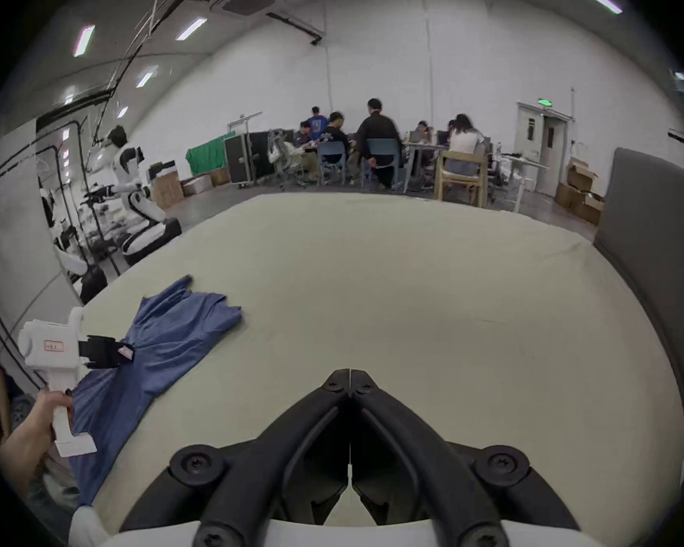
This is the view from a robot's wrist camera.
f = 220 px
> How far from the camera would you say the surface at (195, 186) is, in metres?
5.700 metres
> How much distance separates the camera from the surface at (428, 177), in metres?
3.724 metres
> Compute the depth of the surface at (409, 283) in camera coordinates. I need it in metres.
0.469 metres
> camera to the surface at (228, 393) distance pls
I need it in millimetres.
276 millimetres
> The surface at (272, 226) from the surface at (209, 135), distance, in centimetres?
927.3 centimetres
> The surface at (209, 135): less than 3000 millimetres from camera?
no
